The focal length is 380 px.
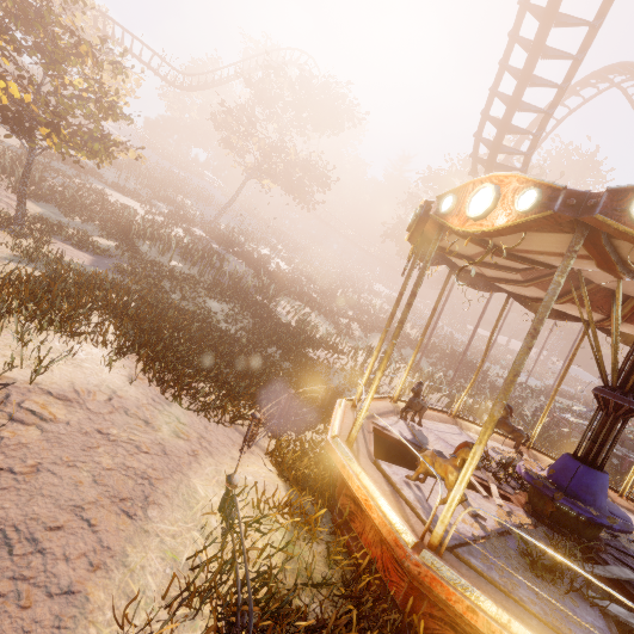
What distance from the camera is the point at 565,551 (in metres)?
5.01

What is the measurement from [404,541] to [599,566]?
3284 mm

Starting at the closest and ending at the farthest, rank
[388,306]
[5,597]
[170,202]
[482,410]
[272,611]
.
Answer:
[5,597]
[272,611]
[482,410]
[170,202]
[388,306]

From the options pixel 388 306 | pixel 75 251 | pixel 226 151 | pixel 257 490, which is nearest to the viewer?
pixel 257 490

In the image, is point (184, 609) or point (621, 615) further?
point (621, 615)

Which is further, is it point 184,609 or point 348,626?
point 348,626

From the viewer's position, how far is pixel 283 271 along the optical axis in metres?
32.8

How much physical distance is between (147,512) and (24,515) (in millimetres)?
1072

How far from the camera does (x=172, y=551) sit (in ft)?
11.7

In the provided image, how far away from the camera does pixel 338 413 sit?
6610mm

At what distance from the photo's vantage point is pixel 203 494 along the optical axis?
446 cm

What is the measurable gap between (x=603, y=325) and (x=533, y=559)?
5.76 metres

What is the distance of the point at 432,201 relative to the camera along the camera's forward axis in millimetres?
5238

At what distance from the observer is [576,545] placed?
5.54m

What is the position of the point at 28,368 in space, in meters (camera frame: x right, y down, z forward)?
(-3.74, 0.67, 4.79)

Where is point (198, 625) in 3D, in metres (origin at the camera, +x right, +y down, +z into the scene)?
(-1.01, 2.63, 3.16)

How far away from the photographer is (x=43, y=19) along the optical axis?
10.2m

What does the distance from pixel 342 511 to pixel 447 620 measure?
199 centimetres

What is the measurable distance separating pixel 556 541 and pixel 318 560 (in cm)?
312

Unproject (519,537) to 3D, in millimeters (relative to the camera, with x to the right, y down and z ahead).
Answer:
(2414, 2642, 4579)

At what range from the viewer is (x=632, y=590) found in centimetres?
489

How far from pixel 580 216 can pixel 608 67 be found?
31649 mm
